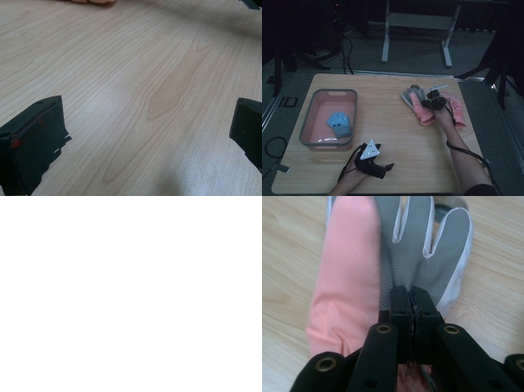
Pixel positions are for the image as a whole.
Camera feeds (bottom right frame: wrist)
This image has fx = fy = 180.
- What's the distance between the grey-and-white glove seen at (421,249) and the pink glove seen at (348,278)? (in cm)
- 5.8 centimetres.
- What's the distance between the spot at pixel (425,240) and the spot at pixel (280,374)? (in cm)
- 14.4 centimetres.
- What's the distance between the spot at pixel (430,292) and the spot at pixel (350,298)? (in cm)
- 5.5 centimetres.
- What's the distance between the spot at pixel (336,341) and the spot at pixel (516,331)? (in cm)
- 13.6 centimetres.
